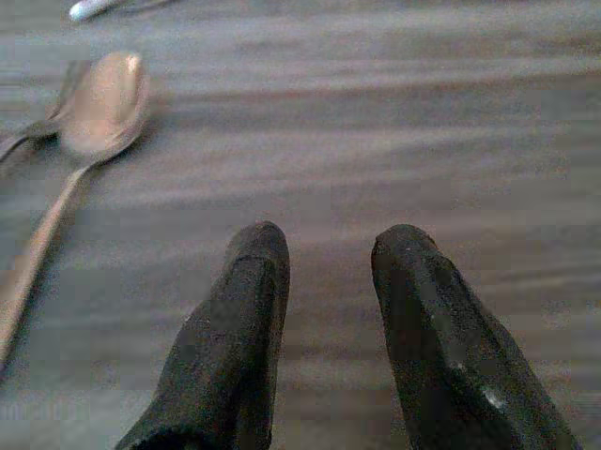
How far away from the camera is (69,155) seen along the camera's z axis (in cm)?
17.1

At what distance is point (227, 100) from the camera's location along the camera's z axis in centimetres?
20.5

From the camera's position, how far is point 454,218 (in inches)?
5.50

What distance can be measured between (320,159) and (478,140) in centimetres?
7.4

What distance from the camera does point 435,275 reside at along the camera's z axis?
7.2 centimetres

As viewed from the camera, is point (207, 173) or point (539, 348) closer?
point (539, 348)

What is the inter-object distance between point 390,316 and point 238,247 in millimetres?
39

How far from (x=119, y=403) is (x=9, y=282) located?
61 mm

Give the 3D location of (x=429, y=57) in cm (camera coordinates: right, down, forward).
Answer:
(8.0, -10.1, 23.8)

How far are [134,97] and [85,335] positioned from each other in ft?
0.380

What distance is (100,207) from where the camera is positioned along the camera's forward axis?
14.8 cm

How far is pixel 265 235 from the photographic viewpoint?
9.1cm

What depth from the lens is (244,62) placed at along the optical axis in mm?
241

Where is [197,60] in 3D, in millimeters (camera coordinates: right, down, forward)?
(-68, -103, 246)

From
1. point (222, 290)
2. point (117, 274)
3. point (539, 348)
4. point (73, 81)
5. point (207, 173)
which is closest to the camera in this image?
point (222, 290)

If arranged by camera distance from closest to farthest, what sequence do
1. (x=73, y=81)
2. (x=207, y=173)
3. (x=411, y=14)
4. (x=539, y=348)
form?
(x=539, y=348) → (x=207, y=173) → (x=73, y=81) → (x=411, y=14)

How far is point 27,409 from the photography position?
0.318 ft

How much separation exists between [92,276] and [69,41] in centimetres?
23.7

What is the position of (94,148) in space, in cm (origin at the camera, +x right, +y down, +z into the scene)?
(-9.3, -3.1, 16.8)

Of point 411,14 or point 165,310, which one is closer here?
point 165,310

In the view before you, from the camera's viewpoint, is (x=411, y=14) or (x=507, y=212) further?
(x=411, y=14)

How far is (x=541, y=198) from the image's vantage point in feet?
0.478
